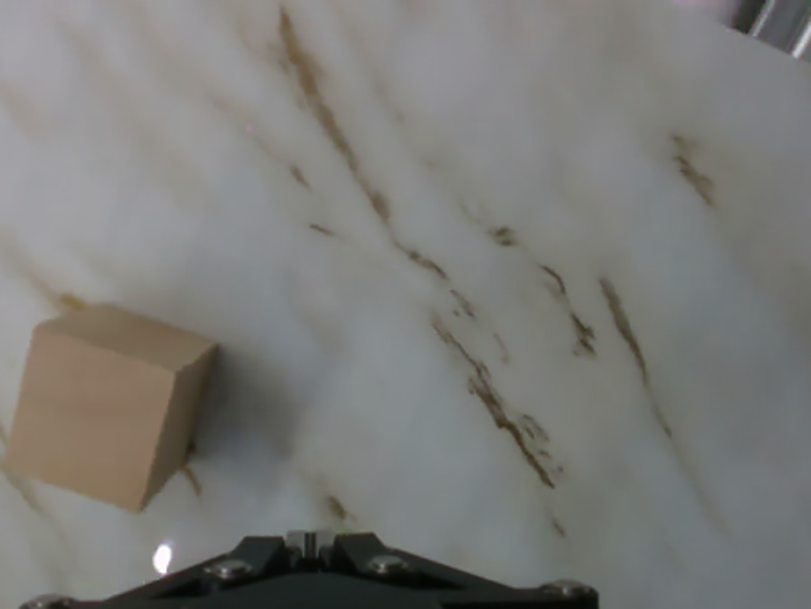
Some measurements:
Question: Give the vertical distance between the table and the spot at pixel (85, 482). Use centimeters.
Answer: 5.6 cm.

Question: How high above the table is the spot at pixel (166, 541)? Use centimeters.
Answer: 0.0 cm.

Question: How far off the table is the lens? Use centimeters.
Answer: 33.4 cm.

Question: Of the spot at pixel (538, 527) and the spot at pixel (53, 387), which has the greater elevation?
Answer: The spot at pixel (53, 387).

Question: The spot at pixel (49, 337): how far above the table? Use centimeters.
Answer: 5.7 cm.

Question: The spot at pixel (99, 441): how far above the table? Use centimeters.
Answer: 5.6 cm.

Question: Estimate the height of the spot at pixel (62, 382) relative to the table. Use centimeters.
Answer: 5.6 cm.

